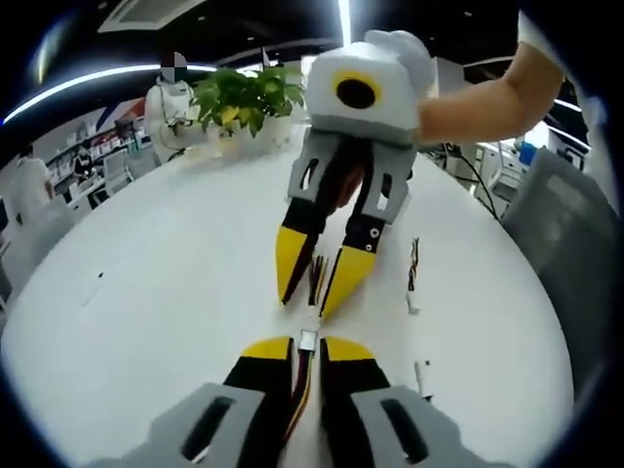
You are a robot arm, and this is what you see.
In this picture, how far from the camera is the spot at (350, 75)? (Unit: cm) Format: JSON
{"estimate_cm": 9}
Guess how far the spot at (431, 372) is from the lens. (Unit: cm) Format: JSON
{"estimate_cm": 10}
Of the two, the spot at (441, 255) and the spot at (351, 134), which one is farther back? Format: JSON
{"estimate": "spot at (441, 255)"}
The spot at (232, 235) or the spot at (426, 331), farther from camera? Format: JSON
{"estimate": "spot at (232, 235)"}
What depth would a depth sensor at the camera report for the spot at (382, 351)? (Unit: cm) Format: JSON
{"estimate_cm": 12}
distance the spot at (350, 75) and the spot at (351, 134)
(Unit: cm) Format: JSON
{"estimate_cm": 5}
